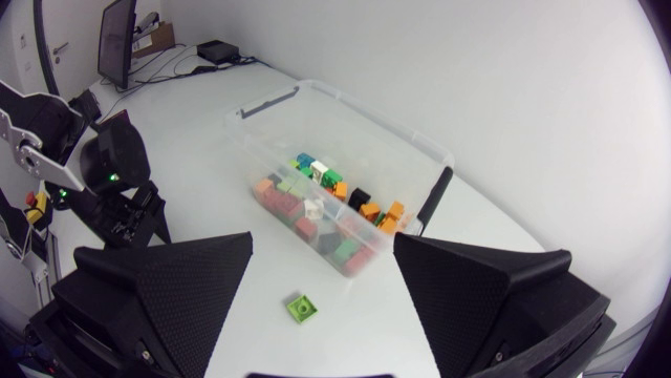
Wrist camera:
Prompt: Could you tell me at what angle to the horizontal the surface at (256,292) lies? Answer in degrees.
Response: About 0°

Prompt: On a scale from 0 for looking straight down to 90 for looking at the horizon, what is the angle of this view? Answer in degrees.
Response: About 41°

